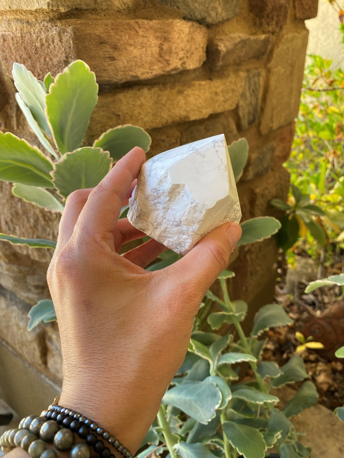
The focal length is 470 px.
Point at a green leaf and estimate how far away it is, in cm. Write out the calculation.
Pixel: (71, 105)
Opposite edges: (62, 153), (79, 60)
Size in the image = sqrt((79 - 62)**2 + (153 - 60)**2) = 95 px
Real size ~ 10.8 cm
Distance from the camera = focal length * real size / size in the image = 470 * 10.8 / 95 = 53.4 cm
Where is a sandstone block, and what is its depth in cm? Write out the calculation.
Pixel: (166, 103)
Opposite edges: (92, 116), (242, 88)
Size in the image = sqrt((242 - 92)**2 + (116 - 88)**2) = 153 px
Real size ~ 22.9 cm
Distance from the camera = focal length * real size / size in the image = 470 * 22.9 / 153 = 70.3 cm
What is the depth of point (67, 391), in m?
0.469
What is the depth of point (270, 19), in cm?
84.0
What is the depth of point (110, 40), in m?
0.598
